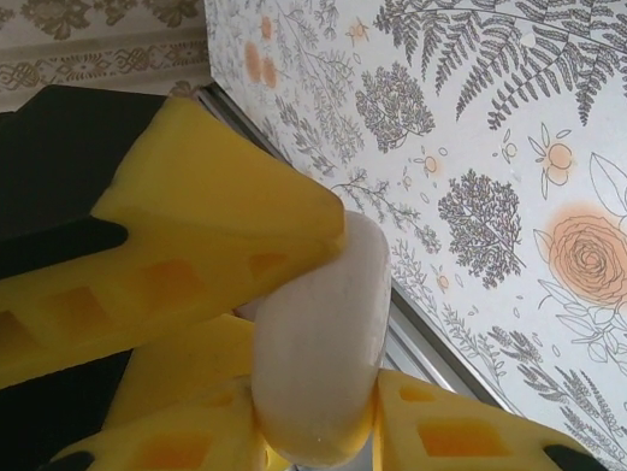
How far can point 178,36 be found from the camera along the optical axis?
0.615m

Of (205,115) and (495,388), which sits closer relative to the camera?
(205,115)

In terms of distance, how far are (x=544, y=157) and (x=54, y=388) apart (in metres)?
0.194

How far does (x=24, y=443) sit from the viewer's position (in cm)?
11.1

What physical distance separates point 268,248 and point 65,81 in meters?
0.629

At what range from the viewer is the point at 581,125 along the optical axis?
177 mm

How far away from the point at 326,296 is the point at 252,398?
22mm

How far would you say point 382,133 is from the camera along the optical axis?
11.67 inches

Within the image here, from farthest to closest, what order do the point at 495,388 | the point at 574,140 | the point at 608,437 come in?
the point at 495,388
the point at 608,437
the point at 574,140

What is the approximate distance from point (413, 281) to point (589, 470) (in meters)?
0.258

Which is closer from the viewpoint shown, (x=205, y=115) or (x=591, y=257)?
(x=205, y=115)

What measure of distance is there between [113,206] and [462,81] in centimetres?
20.2

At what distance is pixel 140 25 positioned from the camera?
0.585 meters

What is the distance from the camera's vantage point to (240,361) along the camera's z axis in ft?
0.399

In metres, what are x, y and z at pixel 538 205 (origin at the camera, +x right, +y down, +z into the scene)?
(0.099, -0.013, 0.206)

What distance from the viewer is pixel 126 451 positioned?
2.60 inches

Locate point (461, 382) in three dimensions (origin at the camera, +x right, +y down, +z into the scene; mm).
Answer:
(93, 92, 300)

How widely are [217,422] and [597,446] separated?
0.215m

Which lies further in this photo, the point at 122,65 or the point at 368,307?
the point at 122,65

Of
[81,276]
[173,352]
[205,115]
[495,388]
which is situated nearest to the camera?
[81,276]

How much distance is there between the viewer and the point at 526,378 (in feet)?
0.805

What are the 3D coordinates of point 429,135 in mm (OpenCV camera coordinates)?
(63, -55, 257)

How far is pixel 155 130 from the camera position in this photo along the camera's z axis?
78 mm
